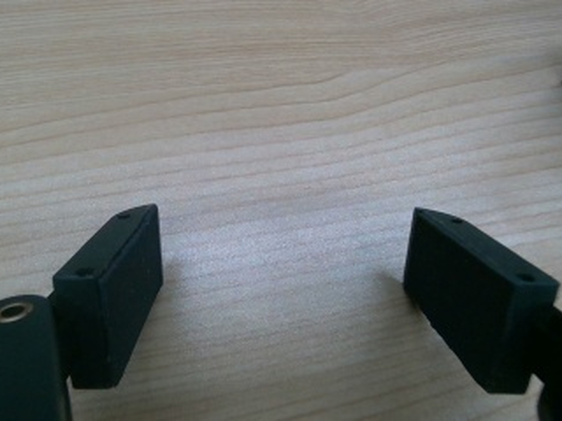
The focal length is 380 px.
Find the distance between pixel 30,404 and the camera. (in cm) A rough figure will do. 4 cm
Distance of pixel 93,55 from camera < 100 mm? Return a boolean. false
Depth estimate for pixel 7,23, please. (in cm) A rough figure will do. 15 cm
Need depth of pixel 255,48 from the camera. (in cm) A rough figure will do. 16 cm
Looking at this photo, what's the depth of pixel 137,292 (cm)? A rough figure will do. 8 cm
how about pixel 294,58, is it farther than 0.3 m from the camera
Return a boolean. false
